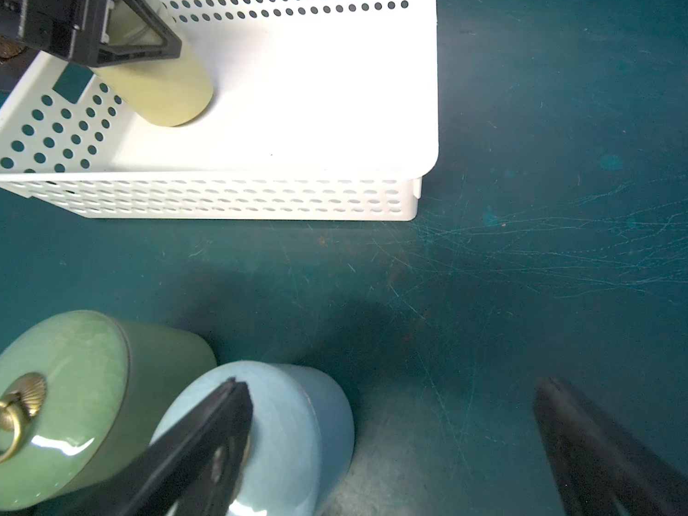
If the end effector should aim straight at the white perforated basket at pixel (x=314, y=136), what in-plane move is needed in cm? Left: 7.5 cm / up: 2.6 cm
Measured only along the gripper's pointing direction, how far away from the fingertips is the green canister in cm? About 3.7 cm
Along the gripper's axis, how far is the white perforated basket ahead of the jaws in cm? About 26.0 cm
How should I move, left or right, to get my gripper in line with the green canister? Left
